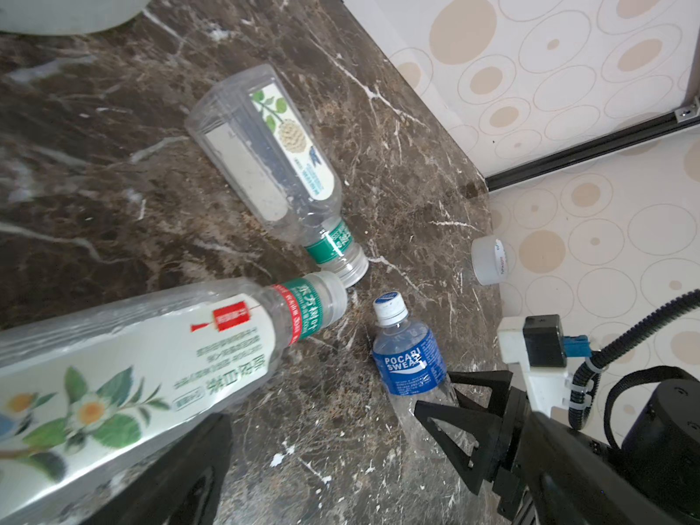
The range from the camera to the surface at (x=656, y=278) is 549 mm.
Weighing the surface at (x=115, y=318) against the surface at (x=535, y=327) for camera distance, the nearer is the surface at (x=115, y=318).
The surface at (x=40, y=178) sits 161 mm from the camera.
